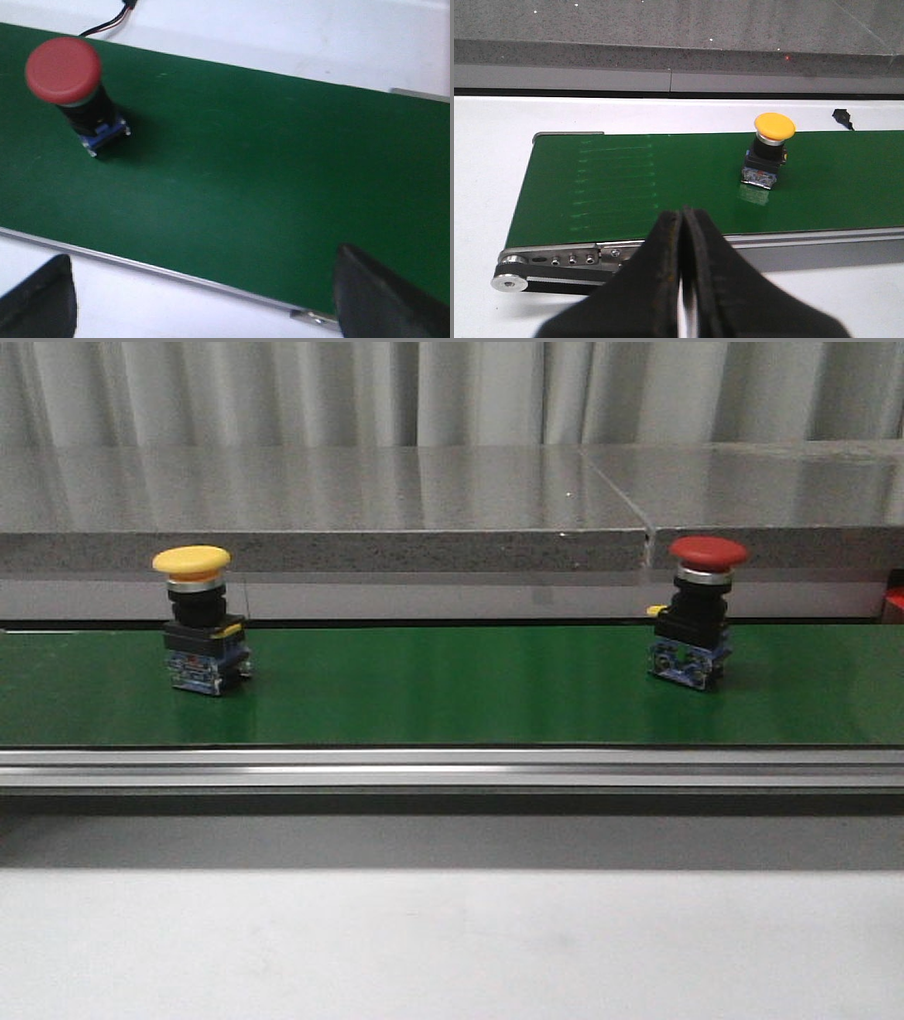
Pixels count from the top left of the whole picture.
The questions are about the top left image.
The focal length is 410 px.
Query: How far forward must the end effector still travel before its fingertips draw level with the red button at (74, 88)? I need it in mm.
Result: approximately 93 mm
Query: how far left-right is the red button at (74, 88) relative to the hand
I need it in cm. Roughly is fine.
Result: left by 6 cm
